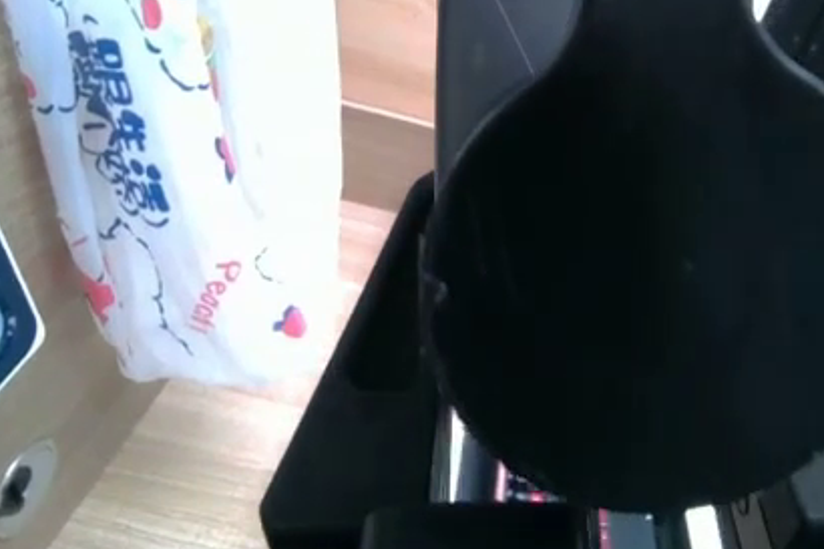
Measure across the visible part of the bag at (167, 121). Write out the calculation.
Real size ≈ 18.7 cm
Opposite edges: (38, 130), (339, 110)
Apparent size = sqrt((339 - 38)^2 + (130 - 110)^2) = 302 px
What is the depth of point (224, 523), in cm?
50.7
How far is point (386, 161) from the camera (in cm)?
90.7
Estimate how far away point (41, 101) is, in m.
0.323
